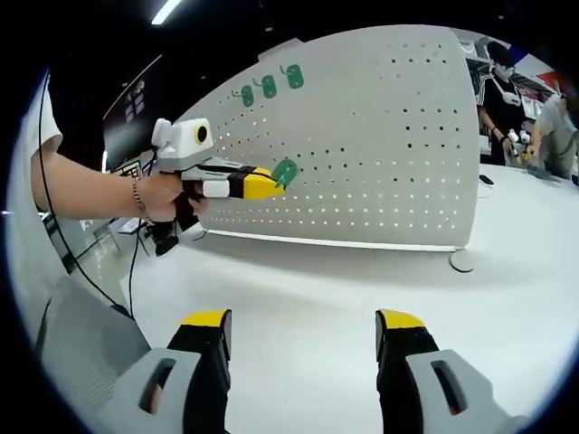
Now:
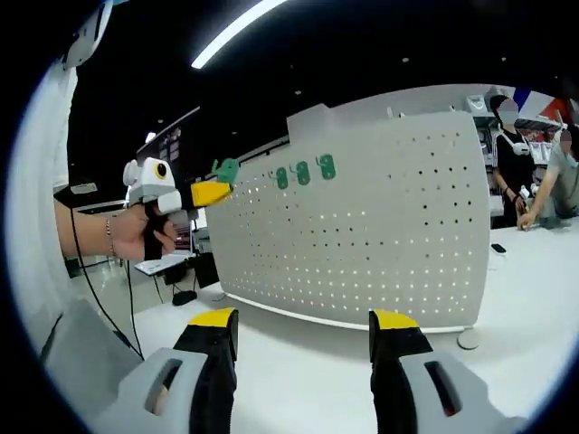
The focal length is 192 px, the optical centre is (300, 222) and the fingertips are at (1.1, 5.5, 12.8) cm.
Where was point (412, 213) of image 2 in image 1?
[394, 134]
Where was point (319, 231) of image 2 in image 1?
[294, 155]
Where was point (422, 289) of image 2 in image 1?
[408, 215]
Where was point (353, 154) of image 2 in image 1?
[322, 63]
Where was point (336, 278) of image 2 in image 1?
[316, 203]
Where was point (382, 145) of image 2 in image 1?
[355, 55]
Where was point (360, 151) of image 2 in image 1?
[330, 60]
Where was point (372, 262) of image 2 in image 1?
[352, 185]
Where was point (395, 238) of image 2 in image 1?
[376, 159]
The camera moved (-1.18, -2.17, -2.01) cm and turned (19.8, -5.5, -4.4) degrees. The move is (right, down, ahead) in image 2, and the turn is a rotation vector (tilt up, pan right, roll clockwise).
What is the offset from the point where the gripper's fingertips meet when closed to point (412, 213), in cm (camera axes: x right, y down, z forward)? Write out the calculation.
In image 1: (394, 134)
Lens distortion: too large to triangulate
Depth by eye ≈ 26.0 cm
Right of the camera ≈ 17.3 cm
Down from the camera ≈ -1.4 cm
Offset = (right, down, depth) − fingertips = (17.3, -1.4, 26.0) − (1.1, 5.5, 12.8) = (16.2, -6.9, 13.2) cm
Between the fingers? no
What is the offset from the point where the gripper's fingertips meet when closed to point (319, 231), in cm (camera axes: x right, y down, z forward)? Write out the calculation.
In image 1: (294, 155)
Lens distortion: small
Corrected for the turn = (294, 155) rotated by (-19.8, 5.5, 4.4) degrees = (315, 224)
Shift in y = 224 − 231 = -7 px, too small to triangulate
Depth by eye ≈ 35.7 cm
Right of the camera = (x − centre x) × depth ÷ focal length = (319 − 300) × 35.7 ÷ 192 = 3.5 cm
Down from the camera = (y − centre y) × depth ÷ focal length = (231 − 222) × 35.7 ÷ 192 = 1.7 cm
Offset = (right, down, depth) − fingertips = (3.5, 1.7, 35.7) − (1.1, 5.5, 12.8) = (2.4, -3.8, 22.9) cm
Between the fingers? no
